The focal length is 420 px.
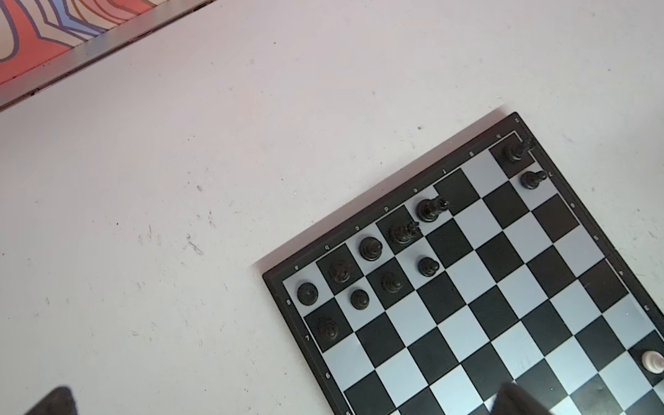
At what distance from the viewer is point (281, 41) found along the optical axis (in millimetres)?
420

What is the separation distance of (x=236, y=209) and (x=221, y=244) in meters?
0.033

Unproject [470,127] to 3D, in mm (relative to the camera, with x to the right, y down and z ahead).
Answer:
(133, -75, 428)

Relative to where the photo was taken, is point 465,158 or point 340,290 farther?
point 465,158

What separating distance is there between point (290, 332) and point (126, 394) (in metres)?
0.149

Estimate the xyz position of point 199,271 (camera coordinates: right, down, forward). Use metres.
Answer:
(-0.122, 0.054, 0.373)

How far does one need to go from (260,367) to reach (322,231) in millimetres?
125

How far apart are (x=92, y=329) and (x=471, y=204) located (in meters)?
0.355

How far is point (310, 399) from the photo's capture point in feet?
1.211

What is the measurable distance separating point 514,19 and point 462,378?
338 mm

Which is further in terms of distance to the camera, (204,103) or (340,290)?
(204,103)

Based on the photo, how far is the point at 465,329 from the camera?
1.241ft

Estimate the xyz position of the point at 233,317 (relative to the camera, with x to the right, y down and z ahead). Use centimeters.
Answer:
(-9.0, 9.1, 37.1)

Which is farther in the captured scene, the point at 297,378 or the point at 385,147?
the point at 385,147

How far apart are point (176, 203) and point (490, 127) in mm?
313

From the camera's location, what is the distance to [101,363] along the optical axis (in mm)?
351

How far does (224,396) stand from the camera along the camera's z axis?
1.181ft

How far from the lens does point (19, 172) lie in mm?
366

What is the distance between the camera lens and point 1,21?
0.335 m

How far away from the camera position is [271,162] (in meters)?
0.398

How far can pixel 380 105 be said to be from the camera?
421mm
